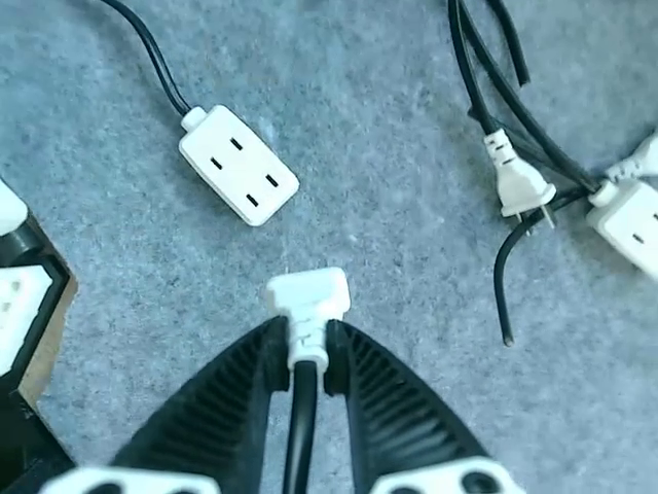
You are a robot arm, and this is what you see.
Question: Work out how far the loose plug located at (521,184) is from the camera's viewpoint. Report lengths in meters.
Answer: Around 0.212 m.

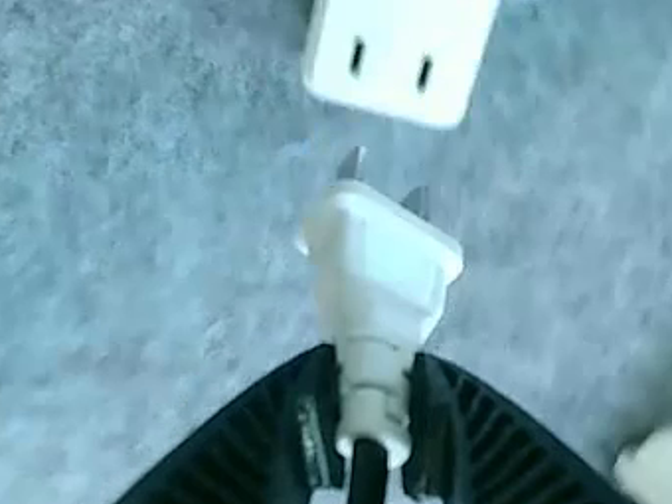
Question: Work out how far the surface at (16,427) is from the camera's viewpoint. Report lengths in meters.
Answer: Around 0.221 m.

